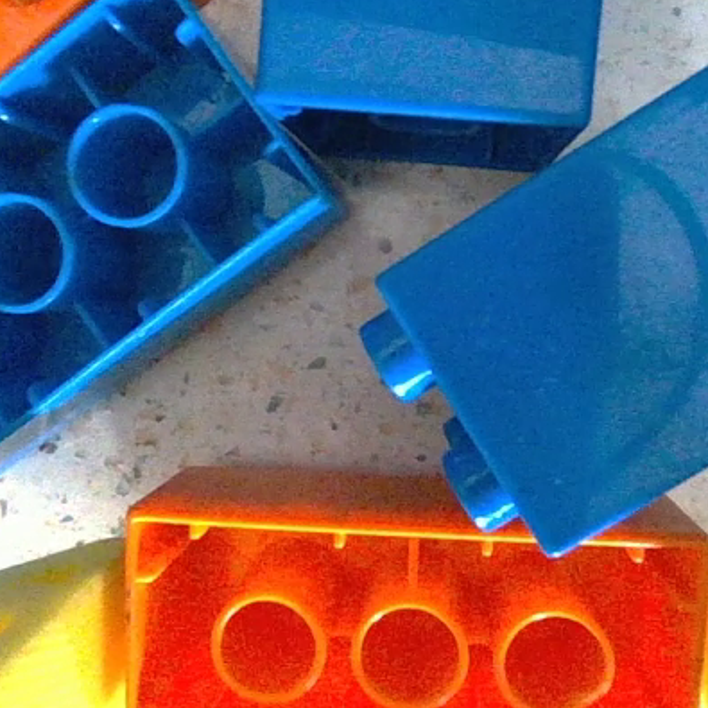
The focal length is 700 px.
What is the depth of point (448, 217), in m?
0.096
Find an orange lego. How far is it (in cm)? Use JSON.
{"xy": [318, 603], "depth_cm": 8.1}
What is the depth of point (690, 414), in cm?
6.4
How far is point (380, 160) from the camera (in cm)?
9.5
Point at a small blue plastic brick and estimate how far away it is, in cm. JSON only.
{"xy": [660, 298], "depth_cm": 6.4}
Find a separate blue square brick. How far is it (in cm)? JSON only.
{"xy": [429, 36], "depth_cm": 6.4}
